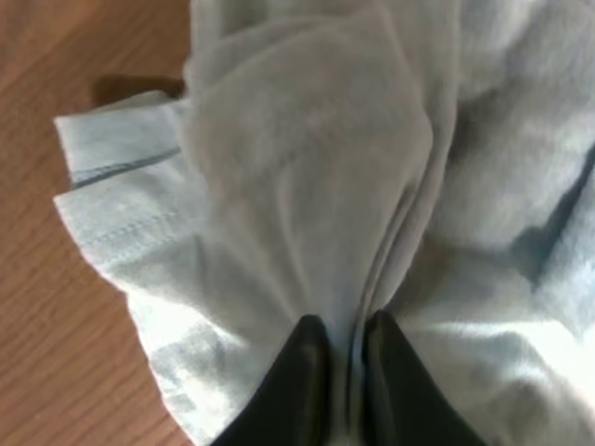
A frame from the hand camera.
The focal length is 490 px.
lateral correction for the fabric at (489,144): right: 3.4 centimetres
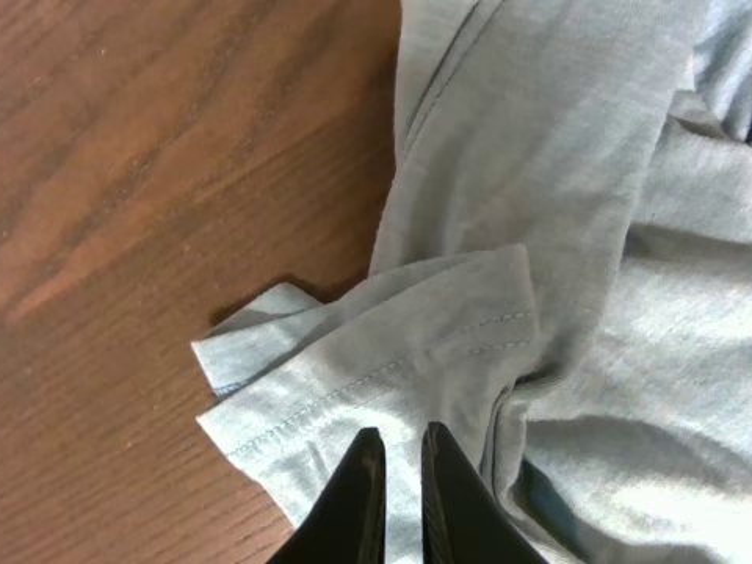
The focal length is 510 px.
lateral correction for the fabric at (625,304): right: 6.0 centimetres
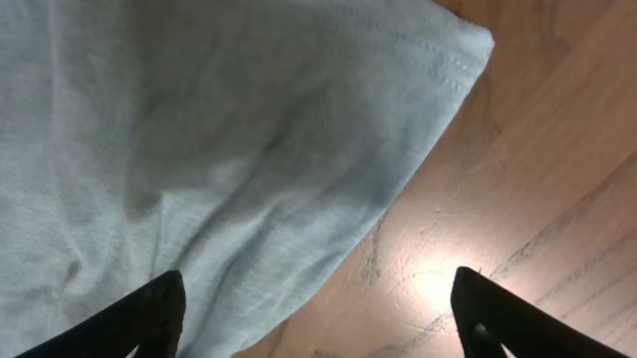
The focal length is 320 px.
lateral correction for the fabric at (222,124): left: 3.7 centimetres
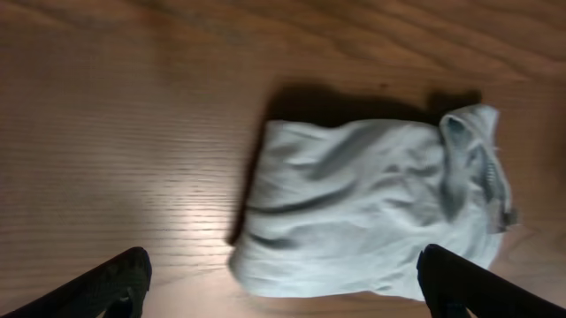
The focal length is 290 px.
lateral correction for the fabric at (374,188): right: 6.6 centimetres
